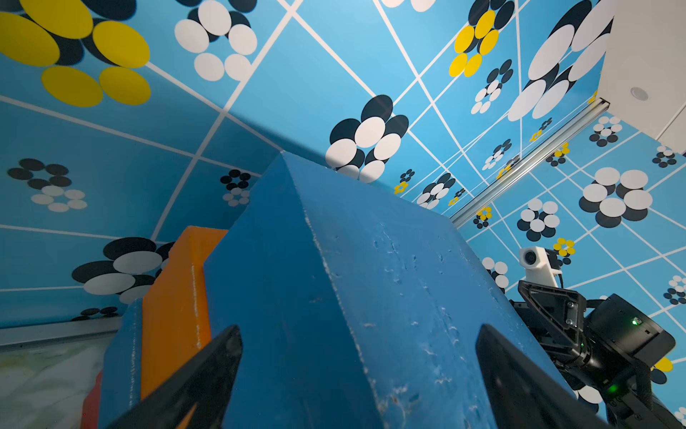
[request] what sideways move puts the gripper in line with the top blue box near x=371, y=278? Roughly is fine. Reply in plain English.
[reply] Best guess: 0.01 metres to the right.
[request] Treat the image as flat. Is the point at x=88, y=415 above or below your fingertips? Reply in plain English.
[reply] In the image, the point at x=88, y=415 is below the fingertips.
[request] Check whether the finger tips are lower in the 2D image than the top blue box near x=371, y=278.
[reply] Yes.
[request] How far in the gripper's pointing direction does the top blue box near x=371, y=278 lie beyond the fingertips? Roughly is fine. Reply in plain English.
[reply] 0.03 metres more.
